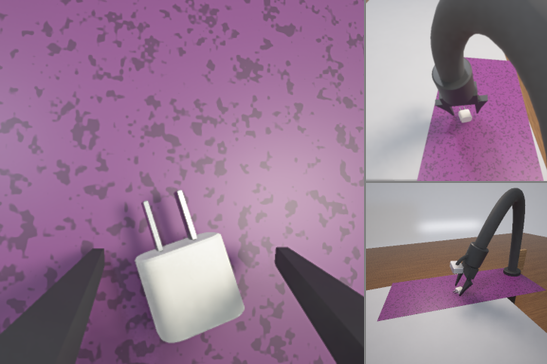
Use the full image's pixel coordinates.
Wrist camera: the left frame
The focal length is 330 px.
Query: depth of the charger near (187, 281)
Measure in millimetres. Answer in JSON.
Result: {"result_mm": 106}
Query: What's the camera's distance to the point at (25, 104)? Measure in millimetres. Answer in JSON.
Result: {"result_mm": 119}
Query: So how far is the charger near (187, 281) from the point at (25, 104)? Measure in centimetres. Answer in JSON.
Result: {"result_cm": 8.7}
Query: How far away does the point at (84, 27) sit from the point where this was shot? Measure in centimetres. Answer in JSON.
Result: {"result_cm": 12.8}
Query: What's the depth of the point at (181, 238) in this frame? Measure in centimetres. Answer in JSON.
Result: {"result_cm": 12.8}
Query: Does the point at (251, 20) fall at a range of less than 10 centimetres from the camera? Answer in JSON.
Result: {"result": false}
